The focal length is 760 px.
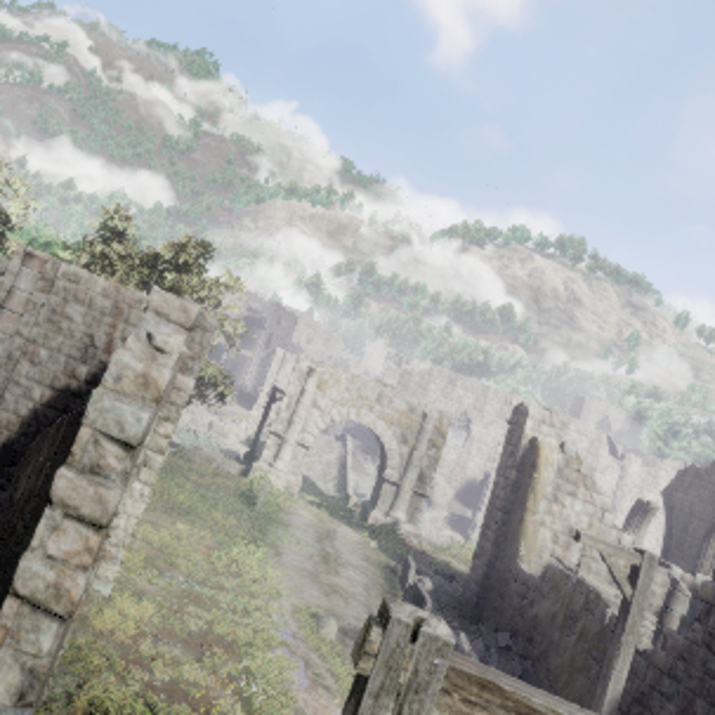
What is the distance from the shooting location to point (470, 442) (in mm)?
69107

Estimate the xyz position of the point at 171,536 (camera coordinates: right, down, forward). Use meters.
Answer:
(-5.15, 4.64, 21.00)

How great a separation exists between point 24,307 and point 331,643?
11.3 meters

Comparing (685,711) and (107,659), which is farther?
(685,711)

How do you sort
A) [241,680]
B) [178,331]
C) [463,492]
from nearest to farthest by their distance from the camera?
[178,331] → [241,680] → [463,492]

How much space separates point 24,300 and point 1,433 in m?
3.61

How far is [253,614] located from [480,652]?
7.46 m

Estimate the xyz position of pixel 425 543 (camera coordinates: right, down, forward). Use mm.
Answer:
(2823, 8277, 38364)

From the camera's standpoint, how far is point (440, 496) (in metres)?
63.3

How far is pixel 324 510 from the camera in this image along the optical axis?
1346 inches

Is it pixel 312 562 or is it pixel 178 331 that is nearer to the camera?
pixel 178 331

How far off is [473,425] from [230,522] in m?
45.9

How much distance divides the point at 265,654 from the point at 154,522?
7212 millimetres

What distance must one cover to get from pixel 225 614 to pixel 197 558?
3.07 meters

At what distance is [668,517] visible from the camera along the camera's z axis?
121 ft

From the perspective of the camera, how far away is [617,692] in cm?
1529

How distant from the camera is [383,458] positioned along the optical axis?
37543 millimetres

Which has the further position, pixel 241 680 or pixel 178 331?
pixel 241 680

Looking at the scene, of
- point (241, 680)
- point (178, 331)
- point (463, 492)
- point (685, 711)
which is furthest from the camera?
point (463, 492)

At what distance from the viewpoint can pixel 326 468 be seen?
47775 mm

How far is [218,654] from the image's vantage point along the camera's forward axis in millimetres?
15231

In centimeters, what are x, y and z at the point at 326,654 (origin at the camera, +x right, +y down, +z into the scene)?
(-83, 606, 1747)

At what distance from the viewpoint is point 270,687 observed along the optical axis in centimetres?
1456
